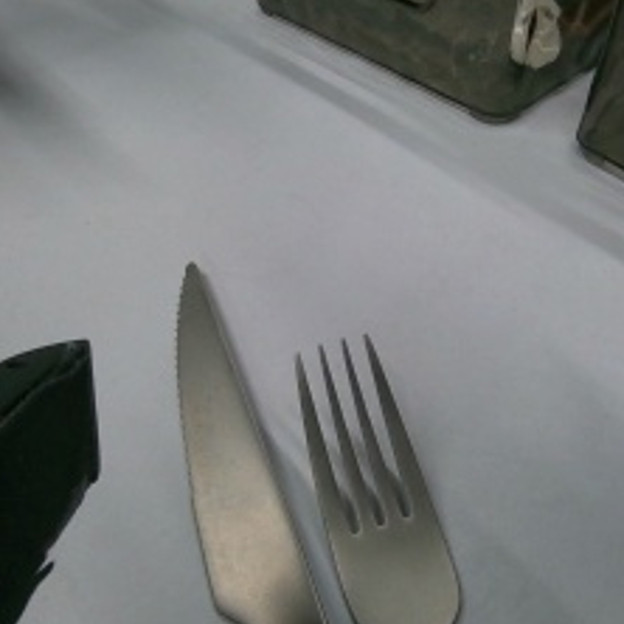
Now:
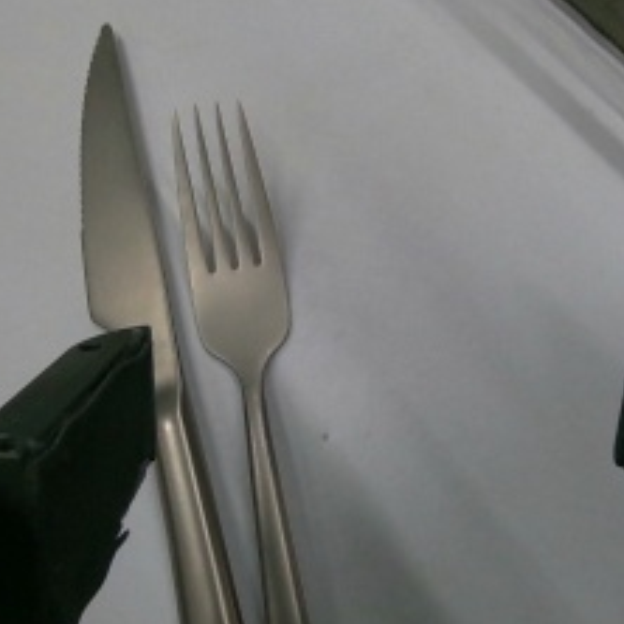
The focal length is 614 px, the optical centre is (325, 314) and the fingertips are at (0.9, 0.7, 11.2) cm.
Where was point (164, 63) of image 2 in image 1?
[255, 296]
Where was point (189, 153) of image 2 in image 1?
[319, 407]
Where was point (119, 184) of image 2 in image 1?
[228, 435]
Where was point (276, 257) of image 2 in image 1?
[426, 504]
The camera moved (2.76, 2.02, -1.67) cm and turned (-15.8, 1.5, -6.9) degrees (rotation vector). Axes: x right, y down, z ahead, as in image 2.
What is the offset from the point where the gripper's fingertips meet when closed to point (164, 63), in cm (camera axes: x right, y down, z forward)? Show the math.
Same point in image 1: (255, 296)
Lens distortion: small
With the camera's turn undone = (255, 296) rotated by (15.8, -1.5, 6.9) degrees = (248, 111)
Shift in x = 248 − 164 = 84 px
Pixels from centre = 248 − 325 = -77 px
Depth = (focal length × move right − pixels from centre × move ahead) / shift = (614 × 2.76 − (-77) × (-1.67)) / 84 = (1694.64 − 128.59) / 84 = 1566.05 / 84 = 18.6 cm
Right of the camera = (x − centre x) × depth / focal length = (164 − 325) × 18.6 / 614 = -4.9 cm
Down from the camera = (y − centre y) × depth / focal length = (63 − 314) × 18.6 / 614 = -7.6 cm
From the fingertips = (right, down, depth) − fingertips = (-4.9, -7.6, 18.6) − (0.9, 0.7, 11.2) = (-5.8, -8.3, 7.4) cm
Would closing now pinch that exact spot? no
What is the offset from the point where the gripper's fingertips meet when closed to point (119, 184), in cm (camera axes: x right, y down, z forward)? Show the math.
Same point in image 1: (228, 435)
Lens distortion: small
With the camera's turn undone = (228, 435) rotated by (15.8, -1.5, 6.9) degrees = (209, 251)
Shift in x = 209 − 119 = 90 px
Pixels from centre = 209 − 325 = -116 px
Depth = (focal length × move right − pixels from centre × move ahead) / shift = (614 × 2.76 − (-116) × (-1.67)) / 90 = (1694.64 − 193.72) / 90 = 1500.92 / 90 = 16.7 cm
Right of the camera = (x − centre x) × depth / focal length = (119 − 325) × 16.7 / 614 = -5.6 cm
Down from the camera = (y − centre y) × depth / focal length = (184 − 314) × 16.7 / 614 = -3.5 cm
From the fingertips = (right, down, depth) − fingertips = (-5.6, -3.5, 16.7) − (0.9, 0.7, 11.2) = (-6.5, -4.2, 5.5) cm
Would closing now pinch that exact spot? no
